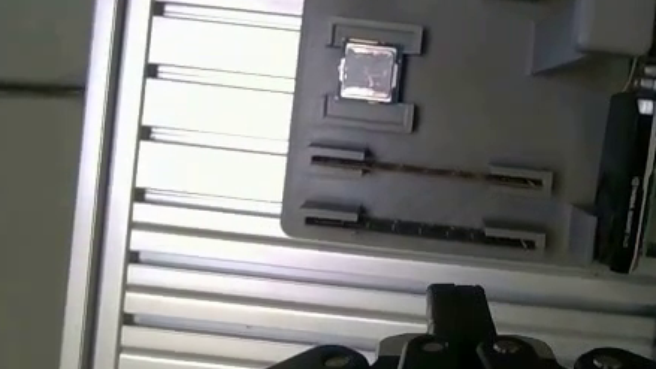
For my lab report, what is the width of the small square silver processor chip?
0.034 meters
